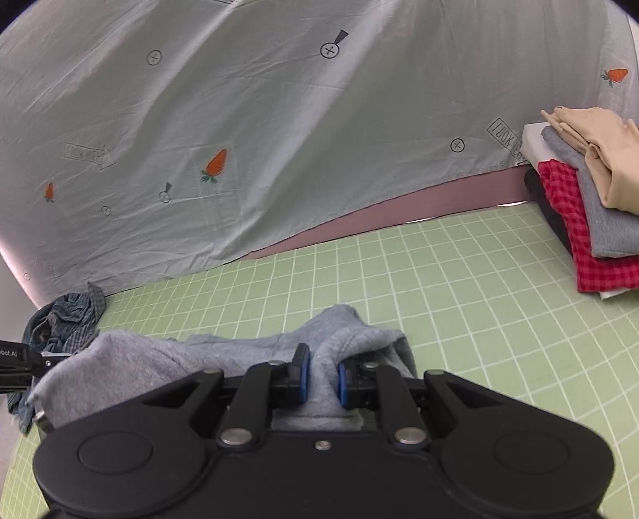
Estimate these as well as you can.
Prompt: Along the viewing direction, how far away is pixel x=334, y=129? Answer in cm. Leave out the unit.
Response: 43.3

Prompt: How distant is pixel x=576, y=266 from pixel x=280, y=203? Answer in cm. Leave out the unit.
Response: 47.7

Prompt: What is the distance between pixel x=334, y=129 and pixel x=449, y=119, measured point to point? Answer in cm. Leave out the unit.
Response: 19.9

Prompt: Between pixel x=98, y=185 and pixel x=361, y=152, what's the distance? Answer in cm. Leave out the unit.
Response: 54.1

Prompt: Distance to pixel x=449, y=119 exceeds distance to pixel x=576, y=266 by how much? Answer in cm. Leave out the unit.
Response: 14.6

